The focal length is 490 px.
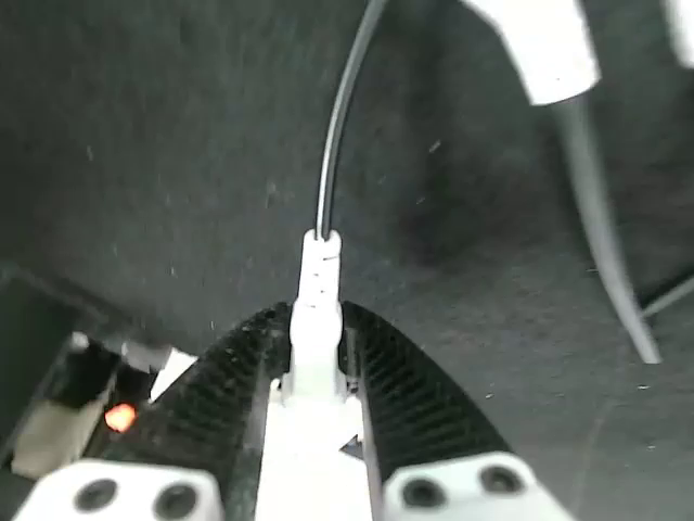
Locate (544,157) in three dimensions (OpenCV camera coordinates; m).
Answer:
(0.049, -0.023, 0.118)

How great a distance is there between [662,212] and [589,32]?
5.5 centimetres

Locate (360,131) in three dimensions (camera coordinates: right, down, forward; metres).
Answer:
(0.005, -0.030, 0.120)

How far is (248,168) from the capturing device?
0.440ft

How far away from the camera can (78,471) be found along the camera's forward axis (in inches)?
3.01

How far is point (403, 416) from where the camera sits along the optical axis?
94 millimetres

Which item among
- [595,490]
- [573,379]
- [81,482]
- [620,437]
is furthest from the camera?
[595,490]

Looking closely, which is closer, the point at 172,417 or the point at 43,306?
the point at 172,417

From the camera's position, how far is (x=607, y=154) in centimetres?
11.5

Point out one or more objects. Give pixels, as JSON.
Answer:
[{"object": "two-prong plug", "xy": [320, 272]}]

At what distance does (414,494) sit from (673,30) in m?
0.096

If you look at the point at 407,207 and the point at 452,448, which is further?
the point at 407,207

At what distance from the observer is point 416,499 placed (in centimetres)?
7.6

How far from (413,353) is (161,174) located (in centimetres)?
8.6

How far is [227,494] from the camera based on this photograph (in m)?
0.077

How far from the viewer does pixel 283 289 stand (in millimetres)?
175

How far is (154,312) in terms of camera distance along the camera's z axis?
20.1 cm

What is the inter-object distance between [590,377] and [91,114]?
0.192 meters
